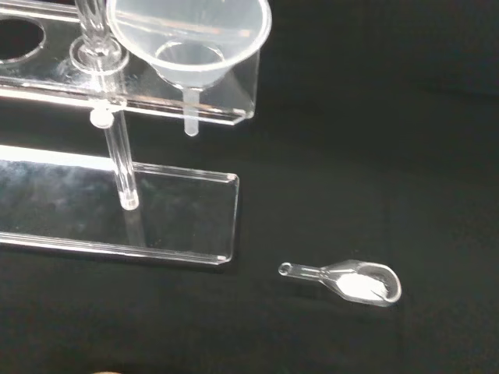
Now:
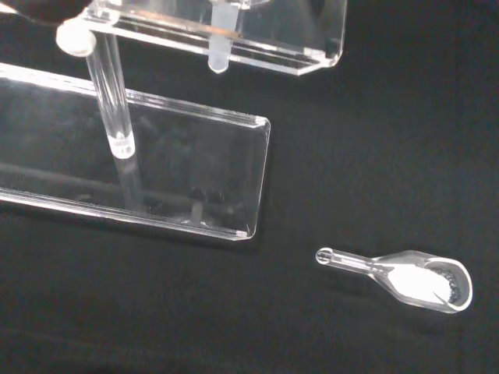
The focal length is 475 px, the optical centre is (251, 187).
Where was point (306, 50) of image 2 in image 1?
[234, 109]
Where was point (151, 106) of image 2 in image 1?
[149, 172]
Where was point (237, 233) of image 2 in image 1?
[218, 257]
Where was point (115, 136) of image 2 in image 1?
[123, 191]
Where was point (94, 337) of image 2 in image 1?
[113, 340]
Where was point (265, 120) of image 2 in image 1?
[234, 175]
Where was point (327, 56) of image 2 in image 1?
[246, 112]
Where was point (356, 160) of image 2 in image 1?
[306, 199]
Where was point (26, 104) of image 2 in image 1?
[57, 177]
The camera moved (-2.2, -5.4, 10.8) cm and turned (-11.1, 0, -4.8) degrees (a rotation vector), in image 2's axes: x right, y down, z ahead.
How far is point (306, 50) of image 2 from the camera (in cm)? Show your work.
Same point in image 1: (234, 109)
Lens distortion: small
Corrected for the turn = (234, 109) rotated by (11.1, 0, 4.8) degrees = (244, 9)
Shift in x = 244 - 306 = -62 px
Pixels from centre = 244 - 251 = -7 px
Depth = (focal length × move right - pixels from centre × move ahead) / shift = (475 × (-2.2) - (-7) × 10.8) / (-62) = (-1045 - (-75.6)) / (-62) = -969.4 / (-62) = 15.6 cm
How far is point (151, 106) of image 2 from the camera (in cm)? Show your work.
Same point in image 1: (149, 172)
Lens distortion: small
Corrected for the turn = (149, 172) rotated by (11.1, 0, 4.8) degrees = (152, 69)
Shift in y = 69 - 106 = -37 px
Pixels from centre = 69 - 187 = -118 px
Depth = (focal length × move down - pixels from centre × move ahead) / shift = (475 × (-5.4) - (-118) × 10.8) / (-37) = (-2565 - (-1274.4)) / (-37) = -1290.6 / (-37) = 34.9 cm
